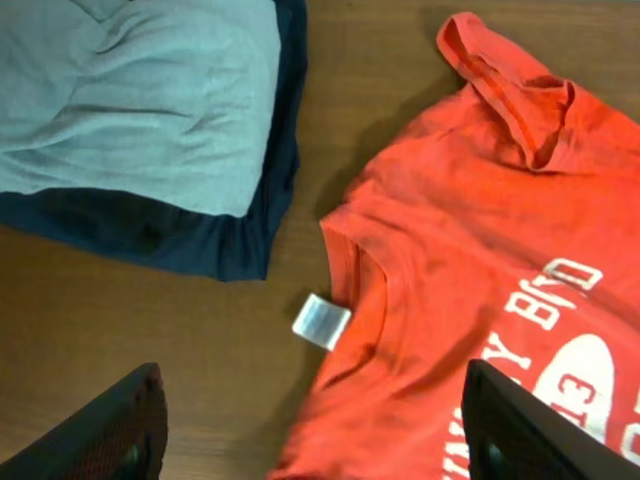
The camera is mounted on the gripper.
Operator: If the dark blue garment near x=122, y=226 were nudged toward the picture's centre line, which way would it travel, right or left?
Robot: Right
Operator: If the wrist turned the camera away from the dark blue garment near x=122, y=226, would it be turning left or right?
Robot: Right
